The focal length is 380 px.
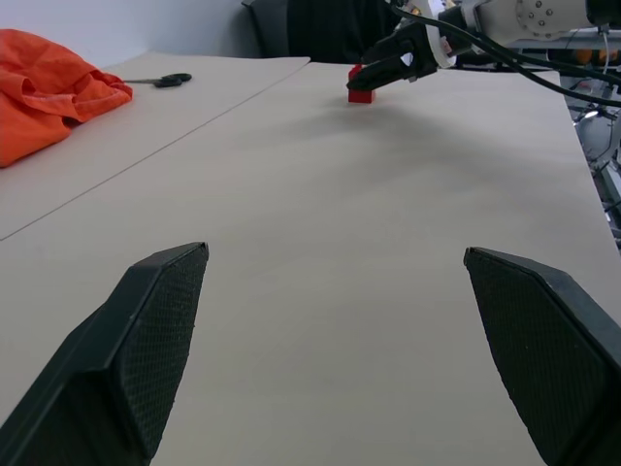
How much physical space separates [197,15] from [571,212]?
0.89 m

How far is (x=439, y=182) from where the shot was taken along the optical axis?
1.077 feet

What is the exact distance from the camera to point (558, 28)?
1.122ft

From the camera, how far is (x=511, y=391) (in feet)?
0.26

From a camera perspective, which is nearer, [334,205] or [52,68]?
[334,205]

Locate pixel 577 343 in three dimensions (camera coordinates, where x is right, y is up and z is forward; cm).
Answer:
(4.4, -1.8, 6.2)

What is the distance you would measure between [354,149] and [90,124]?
388 millimetres

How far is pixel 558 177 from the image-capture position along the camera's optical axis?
326mm

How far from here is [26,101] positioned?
0.41 metres

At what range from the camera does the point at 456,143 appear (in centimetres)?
38.7

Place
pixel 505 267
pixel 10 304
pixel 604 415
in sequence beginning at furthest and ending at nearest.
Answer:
pixel 10 304
pixel 505 267
pixel 604 415

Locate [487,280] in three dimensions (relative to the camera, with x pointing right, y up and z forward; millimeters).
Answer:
(42, -11, 91)

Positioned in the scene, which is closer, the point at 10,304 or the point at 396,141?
the point at 10,304

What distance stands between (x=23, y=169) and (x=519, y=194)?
1.660 ft

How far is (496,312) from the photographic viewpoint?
8.7 centimetres

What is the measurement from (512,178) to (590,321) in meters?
0.30

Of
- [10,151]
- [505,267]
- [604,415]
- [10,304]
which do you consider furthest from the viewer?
[10,151]

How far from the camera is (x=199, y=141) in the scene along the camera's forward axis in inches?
17.72

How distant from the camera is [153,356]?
68 mm

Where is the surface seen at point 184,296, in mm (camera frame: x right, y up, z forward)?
(-28, -14, 86)

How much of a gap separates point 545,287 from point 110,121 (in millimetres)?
595

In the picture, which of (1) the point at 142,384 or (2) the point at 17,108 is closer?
(1) the point at 142,384

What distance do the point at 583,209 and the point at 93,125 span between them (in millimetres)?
581
